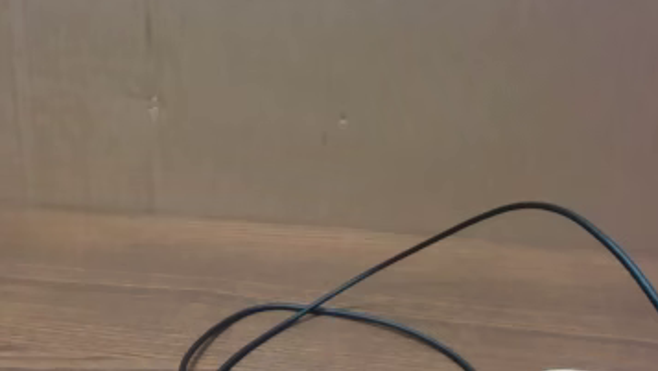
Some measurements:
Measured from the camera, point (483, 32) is 58.3 cm away.
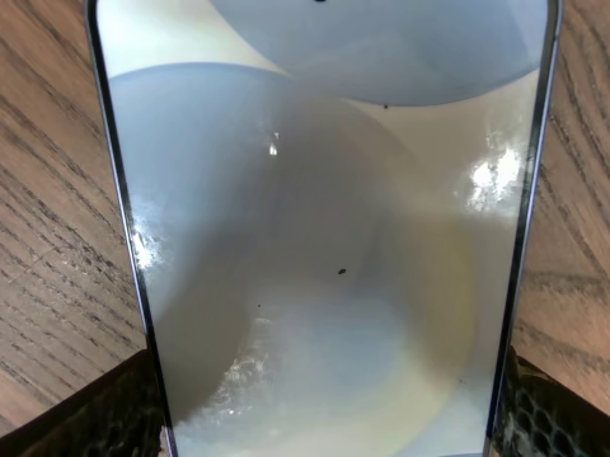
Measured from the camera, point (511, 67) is 6.8 cm away.
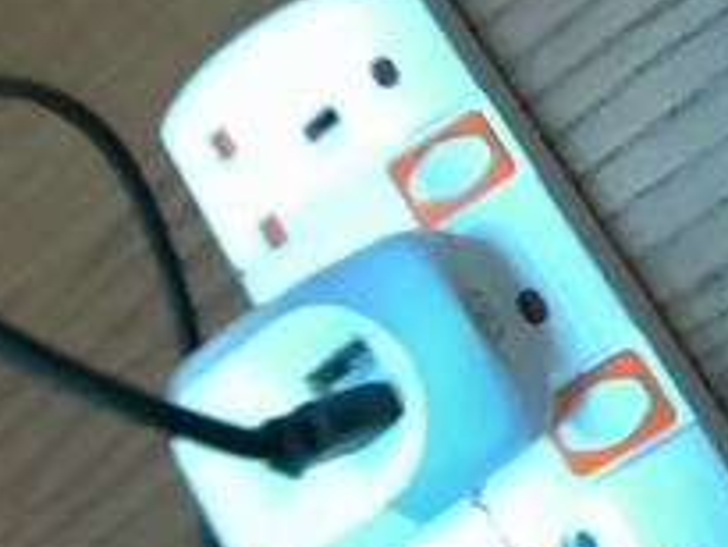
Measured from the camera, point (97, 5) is 29.5 cm away.
